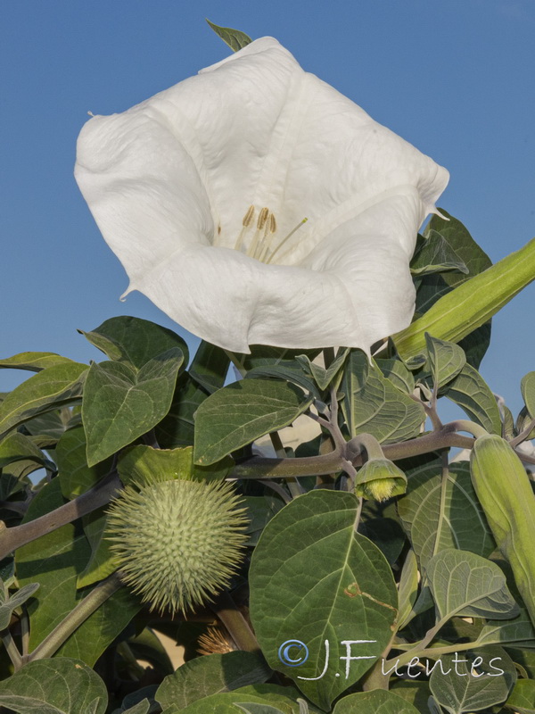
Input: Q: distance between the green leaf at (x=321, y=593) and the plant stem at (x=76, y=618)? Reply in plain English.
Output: Straight line: 3.8 inches.
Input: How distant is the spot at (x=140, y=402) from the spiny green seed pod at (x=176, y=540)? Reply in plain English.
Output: 1.8 inches or so.
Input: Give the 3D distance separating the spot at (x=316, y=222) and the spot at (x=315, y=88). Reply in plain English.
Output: I get 2.0 inches.
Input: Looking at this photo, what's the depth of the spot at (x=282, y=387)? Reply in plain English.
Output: 16.5 inches, roughly.
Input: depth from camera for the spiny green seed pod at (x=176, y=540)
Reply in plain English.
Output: Roughly 15.3 inches.
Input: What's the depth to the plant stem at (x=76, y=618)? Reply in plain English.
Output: It's roughly 17.0 inches from the lens.
